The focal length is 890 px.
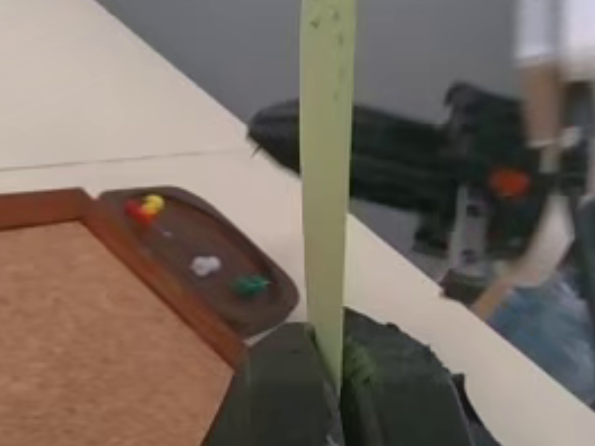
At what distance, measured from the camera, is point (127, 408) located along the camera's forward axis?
0.271 m

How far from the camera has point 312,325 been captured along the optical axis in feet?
0.298

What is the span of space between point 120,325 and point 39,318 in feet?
0.109

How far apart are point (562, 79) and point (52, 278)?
0.180m

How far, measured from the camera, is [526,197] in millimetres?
304

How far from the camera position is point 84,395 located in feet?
0.864

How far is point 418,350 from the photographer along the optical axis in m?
0.082

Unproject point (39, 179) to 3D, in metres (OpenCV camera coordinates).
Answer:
(-0.117, -0.020, 0.396)

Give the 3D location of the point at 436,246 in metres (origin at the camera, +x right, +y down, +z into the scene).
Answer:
(0.051, 0.009, 0.332)

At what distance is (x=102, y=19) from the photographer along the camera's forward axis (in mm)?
670

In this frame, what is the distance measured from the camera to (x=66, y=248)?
0.330 meters

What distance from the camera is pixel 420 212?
0.330m

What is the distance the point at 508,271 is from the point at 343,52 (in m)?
0.252

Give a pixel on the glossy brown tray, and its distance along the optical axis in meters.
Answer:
(194, 264), 0.377 meters
